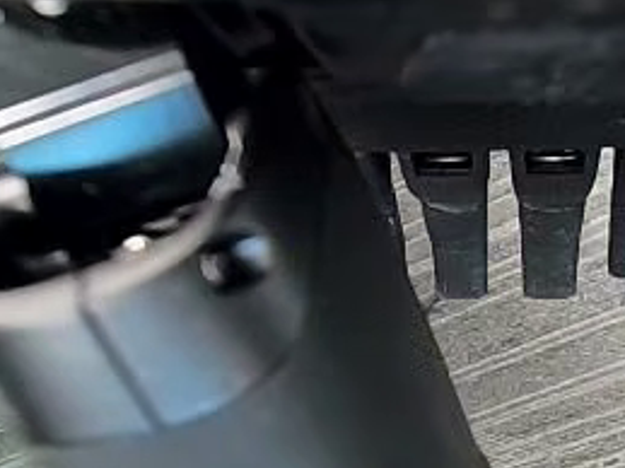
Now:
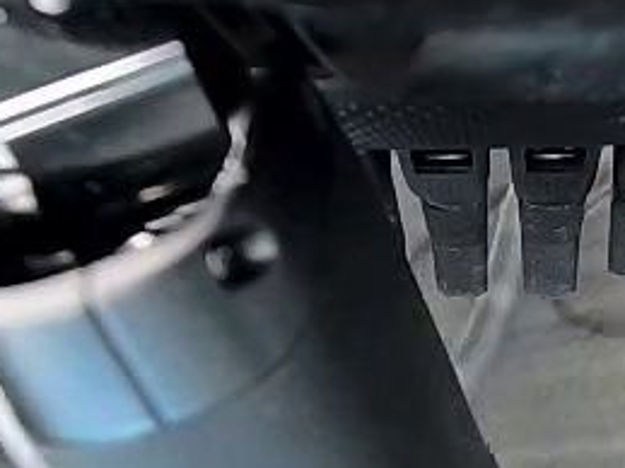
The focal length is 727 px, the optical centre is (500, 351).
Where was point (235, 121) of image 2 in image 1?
on the gripper
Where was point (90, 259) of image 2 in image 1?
on the gripper
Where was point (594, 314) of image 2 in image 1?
hidden
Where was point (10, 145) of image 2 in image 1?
on the gripper
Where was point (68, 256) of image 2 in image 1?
on the gripper
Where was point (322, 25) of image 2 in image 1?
on the gripper
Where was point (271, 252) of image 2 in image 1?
on the gripper
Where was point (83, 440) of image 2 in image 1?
on the gripper
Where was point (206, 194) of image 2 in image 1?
on the gripper
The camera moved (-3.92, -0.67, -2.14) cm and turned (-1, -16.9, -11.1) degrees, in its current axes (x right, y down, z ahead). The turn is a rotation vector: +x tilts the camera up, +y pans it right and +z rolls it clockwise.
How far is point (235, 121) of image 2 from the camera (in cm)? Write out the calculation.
Match in image 1: it moves with the camera, so can't triangulate
Estimated depth ≈ 5.5 cm
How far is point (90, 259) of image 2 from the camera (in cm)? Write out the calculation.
Match in image 1: it moves with the camera, so can't triangulate
Estimated depth ≈ 5.6 cm
